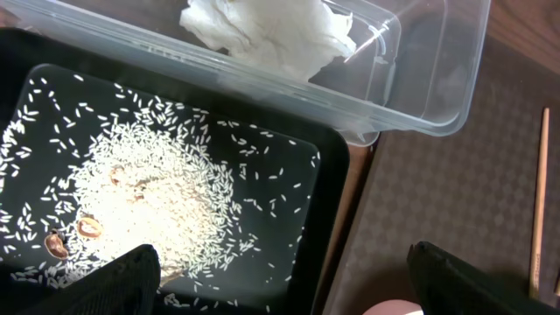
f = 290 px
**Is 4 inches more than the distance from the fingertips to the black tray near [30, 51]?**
No

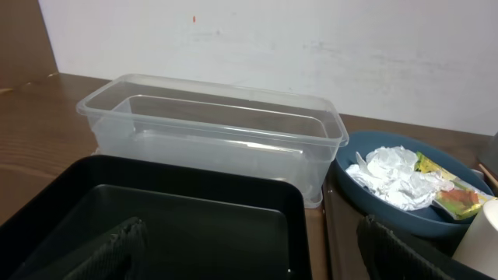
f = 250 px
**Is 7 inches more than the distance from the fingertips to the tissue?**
No

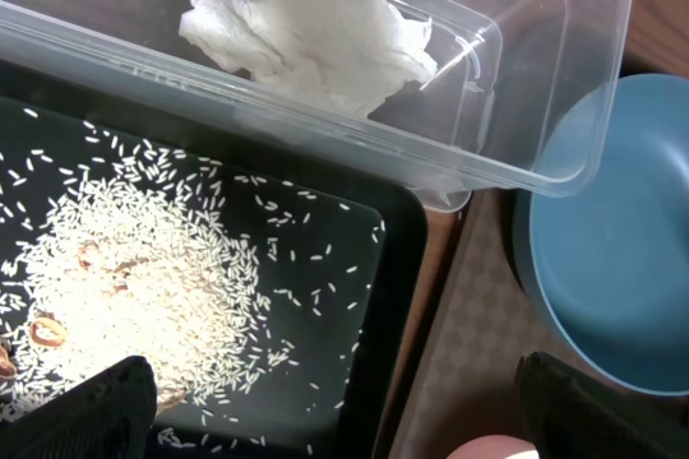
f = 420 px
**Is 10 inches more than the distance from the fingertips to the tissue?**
Yes

